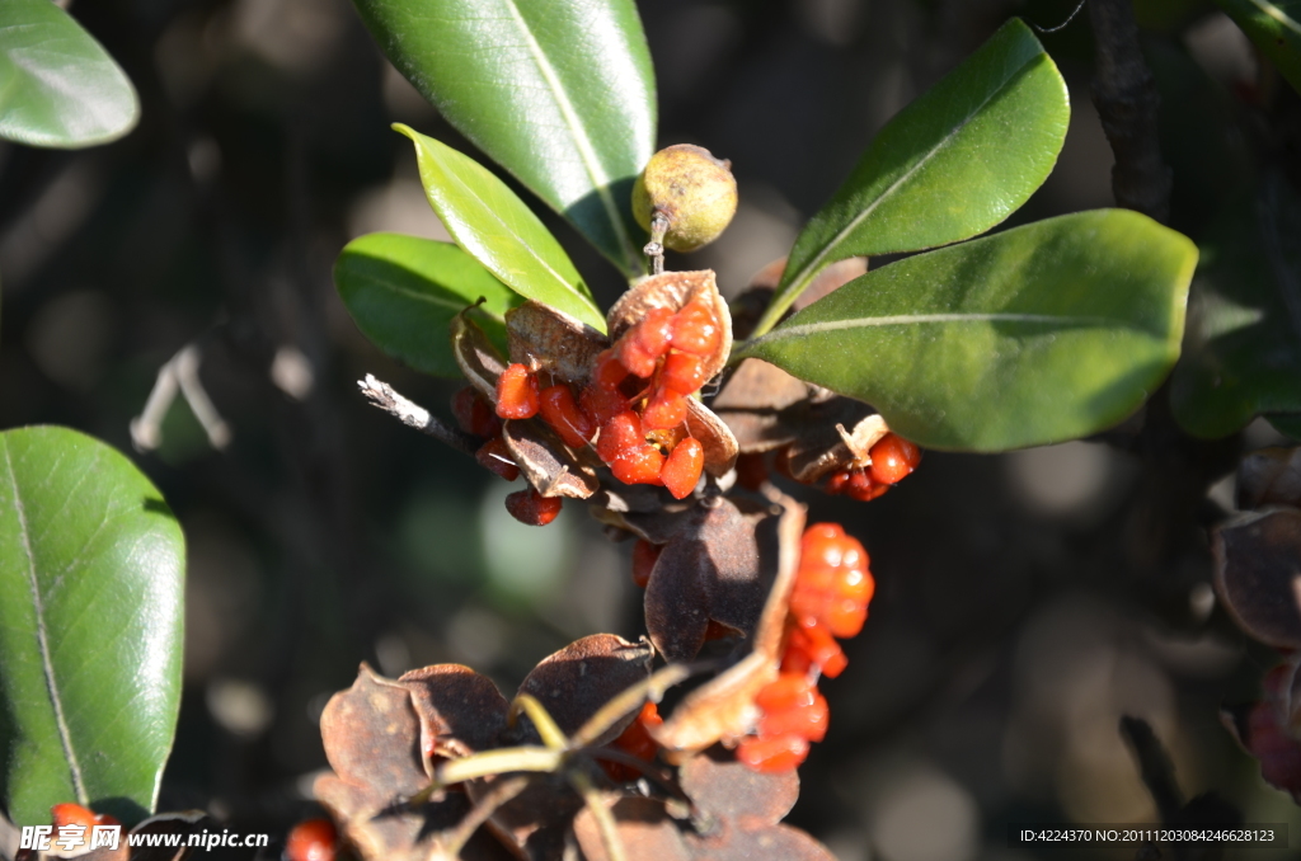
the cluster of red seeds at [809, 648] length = 0.025 m.
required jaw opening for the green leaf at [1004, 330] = 0.021 m.
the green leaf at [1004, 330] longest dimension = 0.045 m.
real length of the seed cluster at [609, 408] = 0.030 m.
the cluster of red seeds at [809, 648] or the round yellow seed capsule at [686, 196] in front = The cluster of red seeds.
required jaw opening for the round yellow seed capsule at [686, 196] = 0.012 m.
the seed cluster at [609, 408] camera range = 0.152 m.
